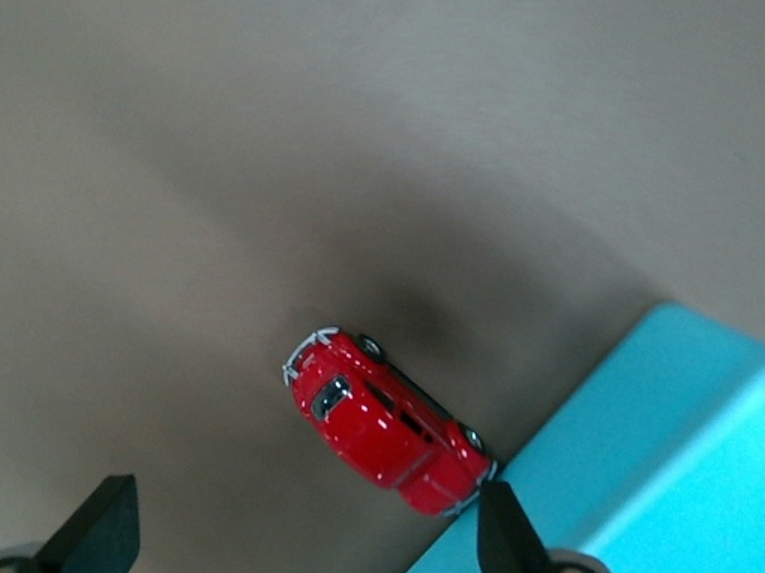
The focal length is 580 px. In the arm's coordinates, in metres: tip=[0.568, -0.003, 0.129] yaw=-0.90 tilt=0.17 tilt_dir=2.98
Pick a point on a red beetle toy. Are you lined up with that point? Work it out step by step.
Red beetle toy: pixel (386, 423)
Where the gripper would land: (355, 358)
Gap right in the picture ≈ 0.015 m
Gap up in the picture ≈ -0.026 m
Picture right, in the arm's axes = (cos(yaw), sin(yaw)) = (cos(-0.90), sin(-0.90)) = (0.622, -0.783)
Picture up, in the arm's axes = (-sin(yaw), cos(yaw)) = (0.783, 0.622)
Move = gap right × picture right + gap up × picture up = 0.015 × (0.622, -0.783) + (-0.026) × (0.783, 0.622) = (-0.011, -0.028) m
New position = tip + move = (0.568, -0.003) + (-0.011, -0.028) = (0.557, -0.031) m
Length of the move = √((-0.011)² + (-0.028)²) = 0.030 m
Lined up (within 0.02 m)? 0.030 ≥ 0.02, so no
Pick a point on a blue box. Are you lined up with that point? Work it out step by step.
Blue box: pixel (648, 446)
Where the gripper would land: (355, 358)
Gap right in the picture ≈ 0.110 m
Gap up in the picture ≈ -0.007 m
Picture right, in the arm's axes = (cos(yaw), sin(yaw)) = (cos(-0.90), sin(-0.90)) = (0.622, -0.783)
Picture up, in the arm's axes = (-sin(yaw), cos(yaw)) = (0.783, 0.622)
Move = gap right × picture right + gap up × picture up = 0.110 × (0.622, -0.783) + (-0.007) × (0.783, 0.622) = (0.063, -0.090) m
New position = tip + move = (0.568, -0.003) + (0.063, -0.090) = (0.631, -0.093) m
Length of the move = √(0.063² + (-0.090)²) = 0.110 m
Lined up (within 0.02 m)? 0.110 ≥ 0.02, so no
